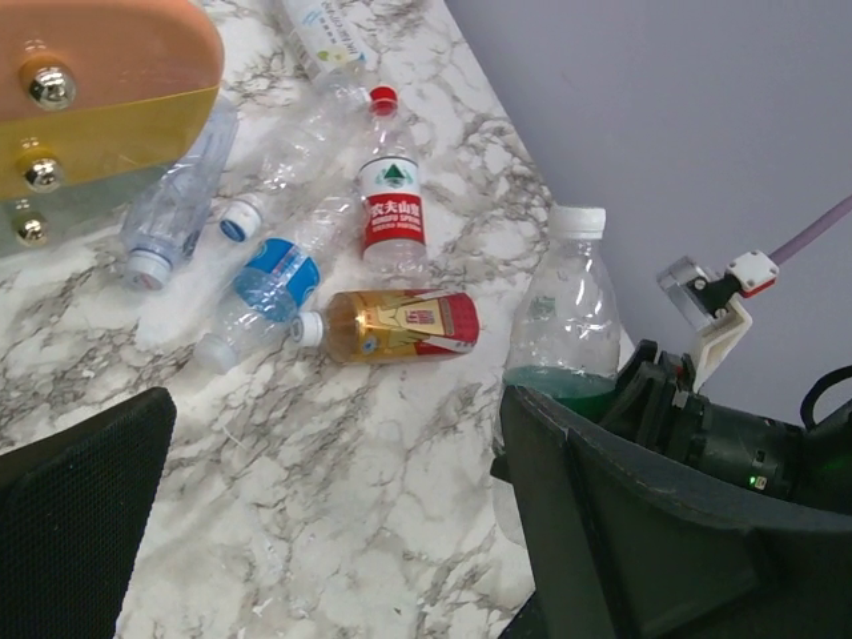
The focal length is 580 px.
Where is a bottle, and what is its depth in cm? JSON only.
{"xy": [380, 326], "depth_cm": 50.5}
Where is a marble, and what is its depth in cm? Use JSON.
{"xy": [324, 535], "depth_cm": 49.1}
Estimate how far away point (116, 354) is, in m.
0.443
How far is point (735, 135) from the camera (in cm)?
66.7
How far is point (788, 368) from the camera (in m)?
0.726
